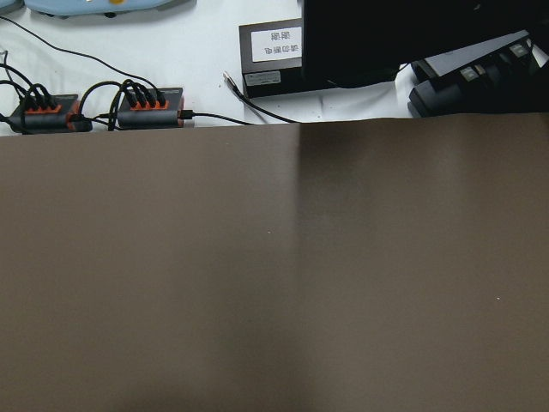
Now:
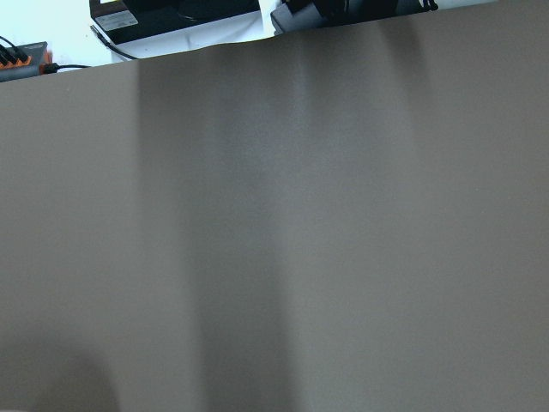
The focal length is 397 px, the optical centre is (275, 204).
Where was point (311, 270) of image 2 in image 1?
[474, 356]
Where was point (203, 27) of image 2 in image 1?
[337, 90]
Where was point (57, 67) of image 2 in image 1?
[193, 114]
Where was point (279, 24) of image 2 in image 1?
[421, 100]
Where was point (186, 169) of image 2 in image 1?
[345, 237]
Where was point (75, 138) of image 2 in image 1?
[231, 193]
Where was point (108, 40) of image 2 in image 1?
[243, 93]
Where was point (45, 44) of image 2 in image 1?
[180, 90]
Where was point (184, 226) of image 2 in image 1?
[342, 295]
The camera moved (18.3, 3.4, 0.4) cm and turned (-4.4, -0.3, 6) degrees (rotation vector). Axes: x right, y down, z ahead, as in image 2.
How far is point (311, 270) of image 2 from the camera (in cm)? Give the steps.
Match in image 1: (474, 356)
Lens distortion: small
Without the rotation = (474, 356) rotated by (4.4, 0.3, -6) degrees = (485, 301)
Shift in x = 485 − 311 = 174 px
Pixels from centre = 485 − 275 = 210 px
Depth = (focal length × move right − pixels from centre × move ahead) ÷ shift = (397 × 18.3 − 210 × 0.4) ÷ 174 = (7265.1 − 84) ÷ 174 = 7181.1 ÷ 174 = 41.3 cm
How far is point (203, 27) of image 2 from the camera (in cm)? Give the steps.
Match in image 1: (337, 90)
Lens distortion: small
Without the rotation = (337, 90) rotated by (4.4, 0.3, -6) degrees = (327, 50)
Shift in x = 327 − 203 = 124 px
Pixels from centre = 327 − 275 = 52 px
Depth = (focal length × move right − pixels from centre × move ahead) ÷ shift = (397 × 18.3 − 52 × 0.4) ÷ 124 = (7265.1 − 20.8) ÷ 124 = 7244.3 ÷ 124 = 58.4 cm
